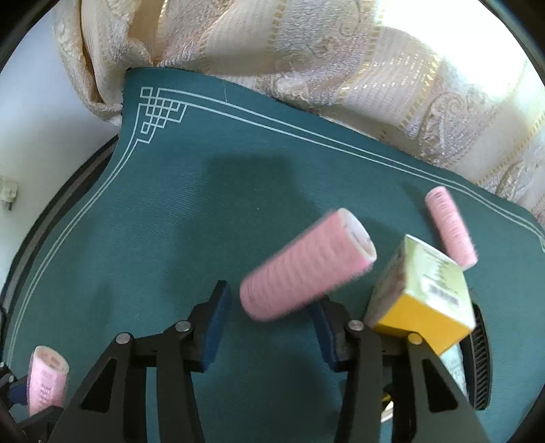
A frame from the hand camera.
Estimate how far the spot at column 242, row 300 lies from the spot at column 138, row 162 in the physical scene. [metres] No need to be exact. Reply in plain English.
The Euclidean distance from the spot at column 138, row 162 to the spot at column 242, row 300 measures 0.24 metres.
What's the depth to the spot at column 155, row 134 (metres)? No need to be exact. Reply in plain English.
The spot at column 155, row 134 sits 0.24 metres from the camera.
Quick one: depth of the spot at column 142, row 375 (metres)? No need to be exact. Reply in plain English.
The picture puts the spot at column 142, row 375 at a depth of 0.06 metres.
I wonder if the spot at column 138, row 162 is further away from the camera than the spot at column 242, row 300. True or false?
True
